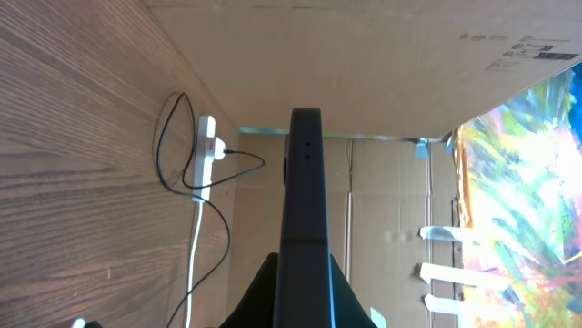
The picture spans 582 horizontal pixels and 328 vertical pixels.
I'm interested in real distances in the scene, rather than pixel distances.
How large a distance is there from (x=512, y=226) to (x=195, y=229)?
3.810 ft

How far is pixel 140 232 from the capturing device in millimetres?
458

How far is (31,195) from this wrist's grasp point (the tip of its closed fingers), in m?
0.293

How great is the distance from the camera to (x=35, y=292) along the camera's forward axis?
276 mm

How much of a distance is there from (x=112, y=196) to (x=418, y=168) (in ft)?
3.493

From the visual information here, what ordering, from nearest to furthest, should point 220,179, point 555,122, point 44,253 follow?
point 44,253 < point 220,179 < point 555,122

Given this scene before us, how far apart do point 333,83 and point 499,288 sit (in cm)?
101.9

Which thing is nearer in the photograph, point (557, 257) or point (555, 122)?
point (557, 257)

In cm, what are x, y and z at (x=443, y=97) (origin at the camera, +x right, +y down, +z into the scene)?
(38.0, -16.9, 73.7)

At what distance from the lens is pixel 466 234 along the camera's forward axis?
3.671 ft

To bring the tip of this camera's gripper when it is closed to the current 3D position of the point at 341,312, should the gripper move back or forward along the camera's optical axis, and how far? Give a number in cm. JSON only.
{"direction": "back", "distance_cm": 3.6}

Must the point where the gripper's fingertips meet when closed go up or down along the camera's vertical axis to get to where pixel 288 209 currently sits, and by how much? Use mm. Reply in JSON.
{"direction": "up", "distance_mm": 20}

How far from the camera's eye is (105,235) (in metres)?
0.375

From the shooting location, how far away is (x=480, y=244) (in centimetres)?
111.4

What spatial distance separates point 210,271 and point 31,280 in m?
0.600

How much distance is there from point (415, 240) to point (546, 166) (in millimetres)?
616

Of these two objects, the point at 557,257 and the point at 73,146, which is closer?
the point at 73,146

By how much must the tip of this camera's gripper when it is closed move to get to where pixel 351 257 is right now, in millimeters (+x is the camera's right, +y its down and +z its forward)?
(224, 313, 1009)

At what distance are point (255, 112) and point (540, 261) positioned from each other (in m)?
1.194

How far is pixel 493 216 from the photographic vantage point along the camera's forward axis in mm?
1130

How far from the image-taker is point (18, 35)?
0.249 m

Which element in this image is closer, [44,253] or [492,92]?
[44,253]

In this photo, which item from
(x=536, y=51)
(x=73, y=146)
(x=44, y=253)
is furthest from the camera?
(x=536, y=51)

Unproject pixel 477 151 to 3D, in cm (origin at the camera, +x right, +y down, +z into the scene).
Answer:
(74.2, -5.1, 116.9)

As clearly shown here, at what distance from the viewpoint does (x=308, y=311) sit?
0.066 m

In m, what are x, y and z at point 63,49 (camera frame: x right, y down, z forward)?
(-0.231, -0.116, 0.295)

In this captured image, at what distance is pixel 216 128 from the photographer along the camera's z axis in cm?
85.5
